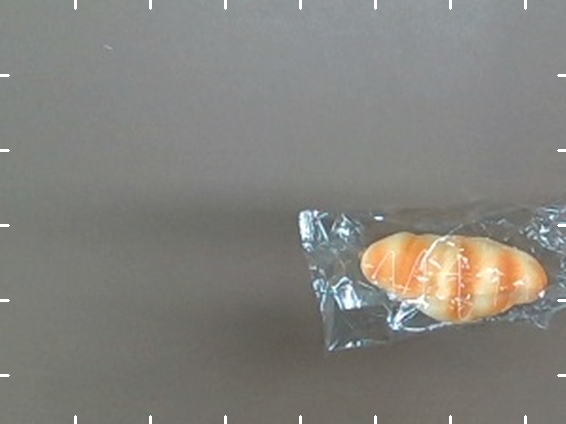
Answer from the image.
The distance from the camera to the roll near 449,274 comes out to 0.501 meters.
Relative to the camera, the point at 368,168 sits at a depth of 0.529 meters.
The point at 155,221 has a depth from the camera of 0.552 meters.
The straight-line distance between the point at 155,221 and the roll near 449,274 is 0.218 meters.
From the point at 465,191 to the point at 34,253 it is 0.322 meters.
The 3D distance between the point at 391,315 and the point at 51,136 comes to 0.279 meters.
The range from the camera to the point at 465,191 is 0.524 meters.
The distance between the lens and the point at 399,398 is 0.560 meters.
